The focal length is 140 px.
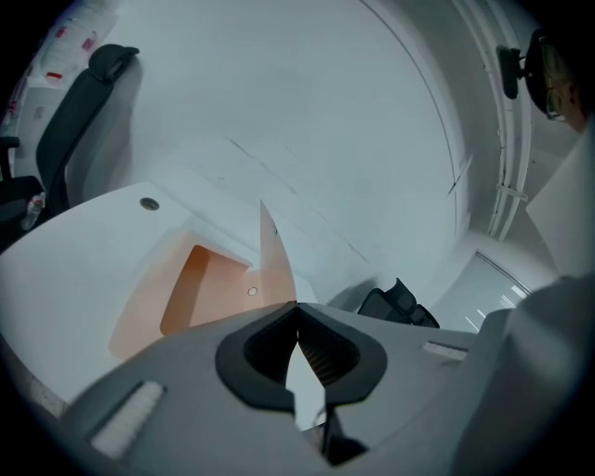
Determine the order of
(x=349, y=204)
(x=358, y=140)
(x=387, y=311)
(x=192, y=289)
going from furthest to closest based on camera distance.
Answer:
(x=387, y=311), (x=349, y=204), (x=358, y=140), (x=192, y=289)

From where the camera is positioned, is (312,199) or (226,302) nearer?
(226,302)

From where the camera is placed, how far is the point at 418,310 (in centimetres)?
86.8

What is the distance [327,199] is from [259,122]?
0.412m

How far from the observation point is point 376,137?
20.49 inches

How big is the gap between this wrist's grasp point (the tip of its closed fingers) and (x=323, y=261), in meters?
0.686

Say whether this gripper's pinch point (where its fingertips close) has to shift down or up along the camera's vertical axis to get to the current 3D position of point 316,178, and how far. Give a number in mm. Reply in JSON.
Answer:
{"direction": "up", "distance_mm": 289}

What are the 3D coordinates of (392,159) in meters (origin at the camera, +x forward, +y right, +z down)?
(0.590, 0.495, -0.395)

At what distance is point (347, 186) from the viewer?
1.973ft

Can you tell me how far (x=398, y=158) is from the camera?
59.5cm

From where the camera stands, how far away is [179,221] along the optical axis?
400 mm

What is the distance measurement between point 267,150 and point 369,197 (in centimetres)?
53.2

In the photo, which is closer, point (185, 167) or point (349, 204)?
point (185, 167)

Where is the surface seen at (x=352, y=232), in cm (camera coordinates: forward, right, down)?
(73.4, 30.4, -1.5)

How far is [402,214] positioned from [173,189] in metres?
1.210

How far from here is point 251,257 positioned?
0.594 meters

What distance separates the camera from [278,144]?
1.509 feet

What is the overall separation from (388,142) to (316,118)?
0.387 m

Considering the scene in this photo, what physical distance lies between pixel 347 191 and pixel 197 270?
648 mm

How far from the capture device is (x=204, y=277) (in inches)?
12.85

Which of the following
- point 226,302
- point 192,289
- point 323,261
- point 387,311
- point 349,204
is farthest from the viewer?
point 387,311

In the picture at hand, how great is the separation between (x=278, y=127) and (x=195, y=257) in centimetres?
50.5

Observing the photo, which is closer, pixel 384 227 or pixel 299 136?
pixel 299 136

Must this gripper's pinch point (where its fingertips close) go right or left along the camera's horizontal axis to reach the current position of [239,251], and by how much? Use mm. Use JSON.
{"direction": "left", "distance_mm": 250}

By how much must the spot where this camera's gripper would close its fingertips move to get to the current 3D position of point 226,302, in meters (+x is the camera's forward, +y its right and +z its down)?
(0.219, -0.196, 0.125)

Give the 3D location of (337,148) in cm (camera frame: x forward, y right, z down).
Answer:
(51.2, 16.4, -36.1)

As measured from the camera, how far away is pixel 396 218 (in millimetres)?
777
